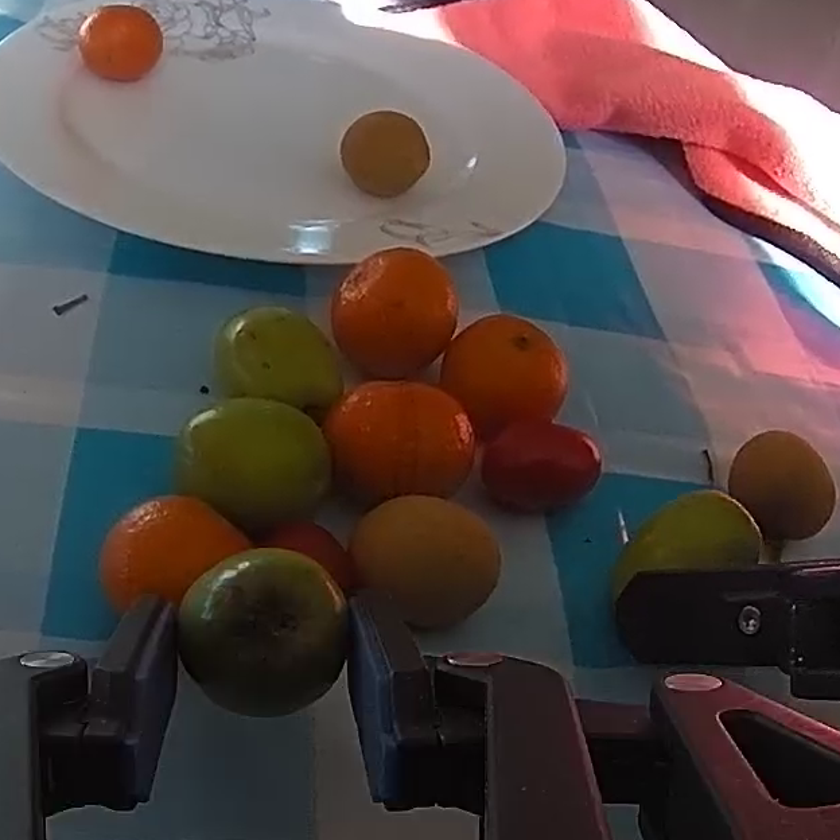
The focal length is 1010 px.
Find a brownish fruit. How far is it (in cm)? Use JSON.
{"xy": [384, 152], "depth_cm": 30.3}
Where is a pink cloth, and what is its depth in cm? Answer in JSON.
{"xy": [660, 105], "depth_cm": 36.0}
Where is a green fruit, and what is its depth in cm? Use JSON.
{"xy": [263, 630], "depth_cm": 14.0}
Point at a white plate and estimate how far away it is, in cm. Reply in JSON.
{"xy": [216, 172], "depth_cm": 31.9}
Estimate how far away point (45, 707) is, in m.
0.099
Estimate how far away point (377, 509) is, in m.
0.204
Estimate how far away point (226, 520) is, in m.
0.196
